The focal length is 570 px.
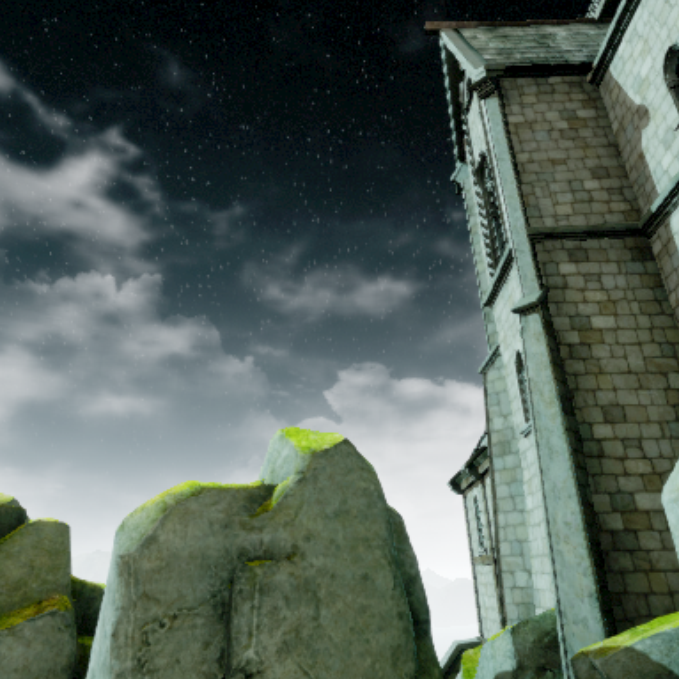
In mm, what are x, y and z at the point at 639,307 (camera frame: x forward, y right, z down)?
(12974, 6990, -809)

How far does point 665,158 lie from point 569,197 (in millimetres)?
2307

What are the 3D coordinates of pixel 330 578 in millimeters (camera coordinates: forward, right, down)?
(8337, -102, 3303)

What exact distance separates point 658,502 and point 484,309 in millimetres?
7601

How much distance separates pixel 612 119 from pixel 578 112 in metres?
0.92

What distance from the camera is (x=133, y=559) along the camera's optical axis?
7557 millimetres

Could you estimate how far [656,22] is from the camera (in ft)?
40.8

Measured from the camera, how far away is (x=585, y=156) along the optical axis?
577 inches

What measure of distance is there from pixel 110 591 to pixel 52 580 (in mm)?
3328

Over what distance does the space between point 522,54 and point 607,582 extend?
1524 cm

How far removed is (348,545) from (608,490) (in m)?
5.85

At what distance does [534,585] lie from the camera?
14.3 m

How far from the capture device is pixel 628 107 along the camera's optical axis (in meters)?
14.1

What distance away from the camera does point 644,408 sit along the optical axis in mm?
12107

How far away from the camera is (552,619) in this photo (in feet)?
35.3

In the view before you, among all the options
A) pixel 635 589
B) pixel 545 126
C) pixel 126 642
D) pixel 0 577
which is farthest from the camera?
pixel 545 126

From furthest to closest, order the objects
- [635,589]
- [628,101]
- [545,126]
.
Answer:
[545,126] > [628,101] > [635,589]

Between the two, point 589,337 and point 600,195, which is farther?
point 600,195

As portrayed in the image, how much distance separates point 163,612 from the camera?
7.51m

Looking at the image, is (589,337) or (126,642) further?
(589,337)

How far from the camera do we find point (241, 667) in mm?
7373

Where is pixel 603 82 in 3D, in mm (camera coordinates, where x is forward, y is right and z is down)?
(15272, 7524, -7355)

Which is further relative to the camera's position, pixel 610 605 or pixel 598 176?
pixel 598 176
